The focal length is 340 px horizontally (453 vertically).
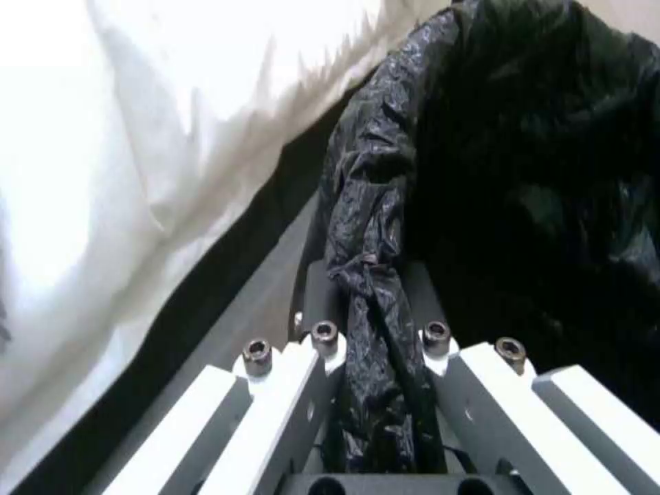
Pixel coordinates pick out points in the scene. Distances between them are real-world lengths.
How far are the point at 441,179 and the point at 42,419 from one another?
0.27 m

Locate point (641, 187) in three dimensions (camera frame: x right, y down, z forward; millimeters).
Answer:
(160, -25, 173)

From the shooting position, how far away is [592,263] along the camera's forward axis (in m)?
0.19

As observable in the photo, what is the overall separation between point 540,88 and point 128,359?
1.018ft

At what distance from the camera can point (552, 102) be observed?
0.17 meters

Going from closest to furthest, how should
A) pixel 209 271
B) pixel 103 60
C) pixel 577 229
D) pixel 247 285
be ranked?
pixel 577 229 → pixel 103 60 → pixel 209 271 → pixel 247 285

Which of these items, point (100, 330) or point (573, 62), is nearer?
point (573, 62)

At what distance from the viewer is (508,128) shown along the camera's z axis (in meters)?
0.17

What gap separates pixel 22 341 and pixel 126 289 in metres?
0.08

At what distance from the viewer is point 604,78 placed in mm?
162

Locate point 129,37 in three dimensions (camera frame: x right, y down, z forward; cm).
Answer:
(-15.7, -12.4, 25.8)

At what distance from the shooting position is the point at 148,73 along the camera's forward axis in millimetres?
270

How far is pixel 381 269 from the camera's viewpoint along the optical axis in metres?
0.10

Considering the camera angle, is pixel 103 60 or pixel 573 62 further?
pixel 103 60

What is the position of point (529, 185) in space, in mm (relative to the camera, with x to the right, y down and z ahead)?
(109, -27, 185)

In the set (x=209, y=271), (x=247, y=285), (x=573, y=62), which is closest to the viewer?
(x=573, y=62)

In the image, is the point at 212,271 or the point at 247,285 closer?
the point at 212,271

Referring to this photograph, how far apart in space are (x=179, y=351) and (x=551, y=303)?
0.35 m

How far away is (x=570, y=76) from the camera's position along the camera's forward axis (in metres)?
0.16

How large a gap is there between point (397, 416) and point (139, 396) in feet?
1.06

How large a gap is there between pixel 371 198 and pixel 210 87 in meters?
0.28

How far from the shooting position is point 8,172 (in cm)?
18.2

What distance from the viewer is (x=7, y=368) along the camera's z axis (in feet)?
0.60
